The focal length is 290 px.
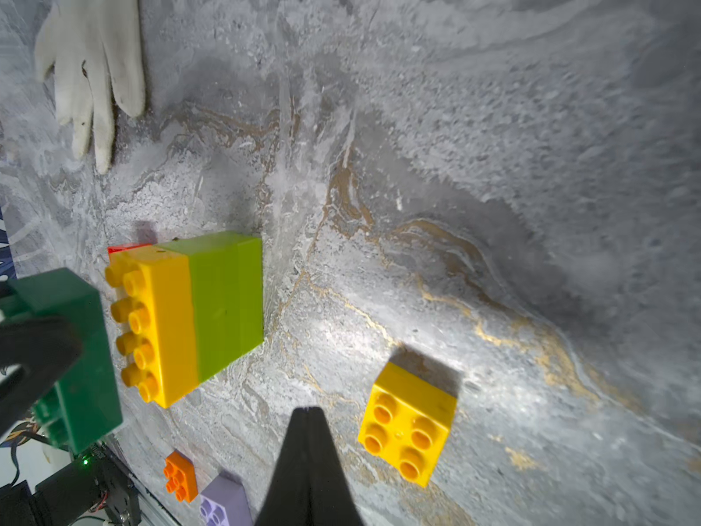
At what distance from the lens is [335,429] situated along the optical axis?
0.560 feet

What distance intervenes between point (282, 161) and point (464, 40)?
0.089 m

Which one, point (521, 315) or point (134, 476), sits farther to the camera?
point (134, 476)

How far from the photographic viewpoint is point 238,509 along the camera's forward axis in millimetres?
219

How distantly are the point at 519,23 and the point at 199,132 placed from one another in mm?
164

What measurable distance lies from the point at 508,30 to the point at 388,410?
0.135 metres

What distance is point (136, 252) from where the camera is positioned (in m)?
0.122

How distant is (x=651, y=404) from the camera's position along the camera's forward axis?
0.360ft

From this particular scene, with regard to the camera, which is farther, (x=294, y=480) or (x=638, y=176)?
(x=638, y=176)

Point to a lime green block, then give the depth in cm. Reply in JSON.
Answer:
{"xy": [228, 301], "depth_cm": 14.9}

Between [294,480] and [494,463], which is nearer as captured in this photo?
[294,480]

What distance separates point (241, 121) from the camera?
0.156 meters

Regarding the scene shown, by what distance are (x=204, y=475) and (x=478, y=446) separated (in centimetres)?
24.0

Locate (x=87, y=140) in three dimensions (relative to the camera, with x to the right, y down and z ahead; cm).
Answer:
(-22.9, -10.0, 22.5)

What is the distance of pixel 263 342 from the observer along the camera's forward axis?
0.182 m

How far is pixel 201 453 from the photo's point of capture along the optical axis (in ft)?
0.805

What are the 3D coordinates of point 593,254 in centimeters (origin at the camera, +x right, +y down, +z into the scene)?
(7.7, -0.3, 10.7)

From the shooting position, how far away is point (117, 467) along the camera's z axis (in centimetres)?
34.5
